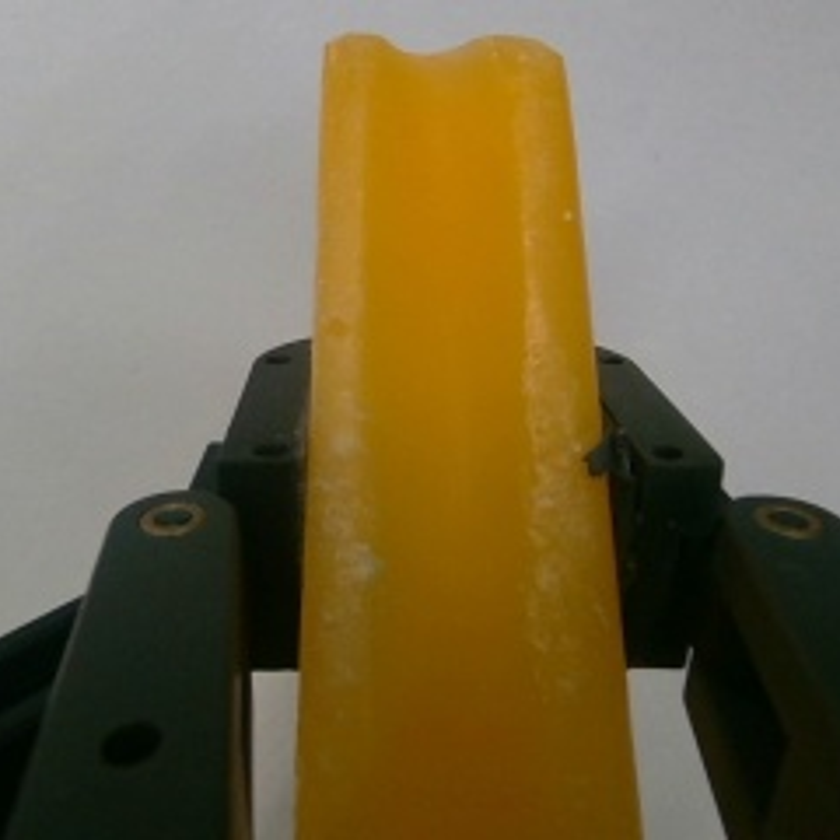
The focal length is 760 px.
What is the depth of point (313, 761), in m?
0.070
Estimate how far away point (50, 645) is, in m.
0.072
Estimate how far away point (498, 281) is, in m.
0.088
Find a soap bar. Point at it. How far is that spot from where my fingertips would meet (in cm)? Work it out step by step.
Where the fingertips would meet: at (422, 387), depth ≈ 10.8 cm
Soap bar: at (463, 736), depth ≈ 7.0 cm
Ahead = object depth - fingertip depth = 7.0 - 10.8 = -3.8 cm
Right of the fingertips ≈ 0.2 cm
Down from the fingertips ≈ 3.4 cm
Straight-line distance = sqrt(ahead^2 + right^2 + down^2) = sqrt((-3.8)^2 + 0.2^2 + 3.4^2) = 5.1 cm
